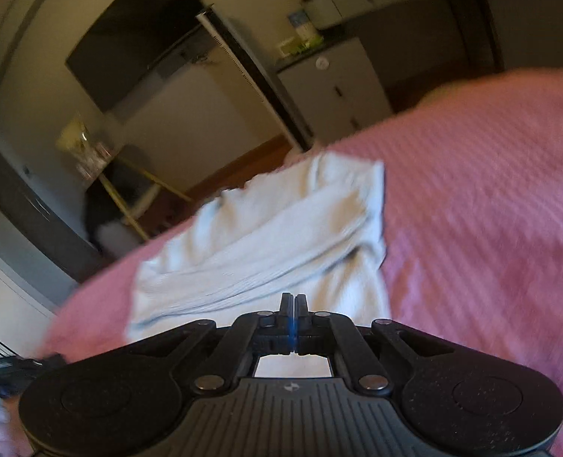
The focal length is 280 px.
Can you see whether pixel 466,246 or the wall @ 200,113 is farther from the camera? Reply in plain English.
I'd go with the wall @ 200,113.

Say the depth of pixel 92,259. Report lengths in metres. Reply in plain English.
It's roughly 2.47 meters from the lens.

So how far away from us is pixel 267,68 in this picture? Report lengths in metres. Reply in plain English.
1.28 meters from the camera.

What depth would a depth sensor at the camera report for pixel 273,226? Report lengths in metres. Reply in plain English.
The camera is 0.36 meters from pixel 273,226.

